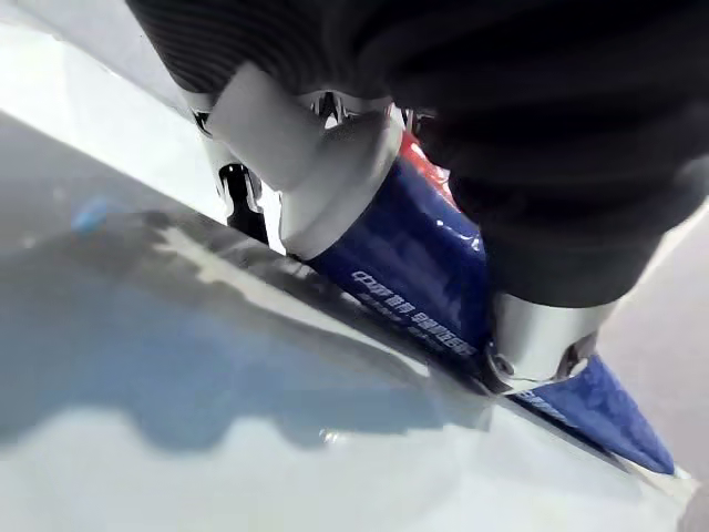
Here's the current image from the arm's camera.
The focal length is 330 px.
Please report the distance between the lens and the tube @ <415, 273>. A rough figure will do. Around 0.09 m
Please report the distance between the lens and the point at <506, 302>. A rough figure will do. Around 0.09 m
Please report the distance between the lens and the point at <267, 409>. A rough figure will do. Around 0.07 m
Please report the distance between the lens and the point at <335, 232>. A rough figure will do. Around 0.09 m
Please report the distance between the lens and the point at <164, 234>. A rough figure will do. Around 0.09 m
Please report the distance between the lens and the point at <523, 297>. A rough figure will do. Around 0.08 m
